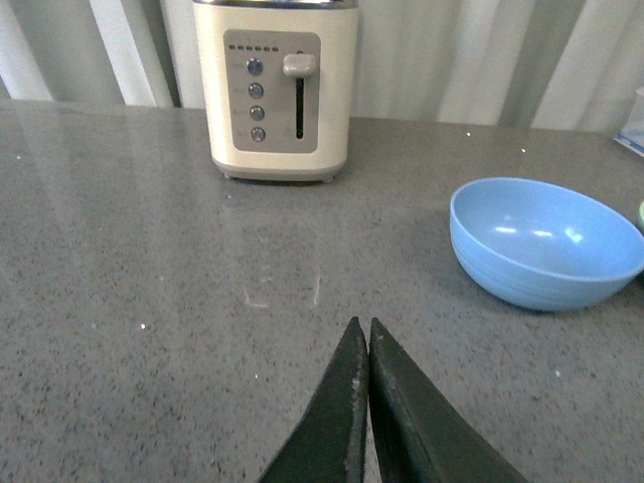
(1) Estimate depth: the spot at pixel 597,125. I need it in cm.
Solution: 64.4 cm
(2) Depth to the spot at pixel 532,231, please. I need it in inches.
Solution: 13.6 in
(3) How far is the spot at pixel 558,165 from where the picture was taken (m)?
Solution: 0.529 m
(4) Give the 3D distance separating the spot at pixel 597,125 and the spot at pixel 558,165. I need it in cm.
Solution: 19.6 cm
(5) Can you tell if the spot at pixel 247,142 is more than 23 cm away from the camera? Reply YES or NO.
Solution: YES
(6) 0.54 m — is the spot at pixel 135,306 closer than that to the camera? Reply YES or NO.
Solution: YES
